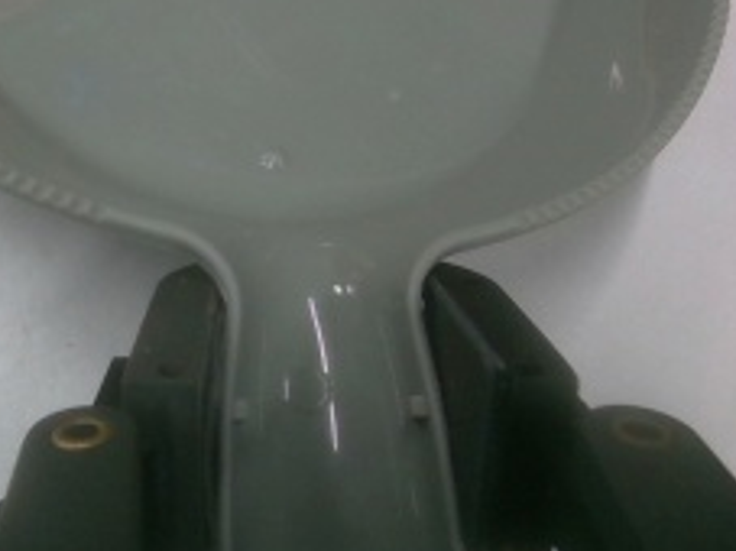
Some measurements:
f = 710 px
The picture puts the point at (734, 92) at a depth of 19 cm.
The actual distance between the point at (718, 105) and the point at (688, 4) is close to 4 cm.
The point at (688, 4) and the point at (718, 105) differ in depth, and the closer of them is the point at (688, 4).
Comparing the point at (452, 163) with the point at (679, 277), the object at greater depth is the point at (679, 277).
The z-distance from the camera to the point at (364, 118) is 15 cm.
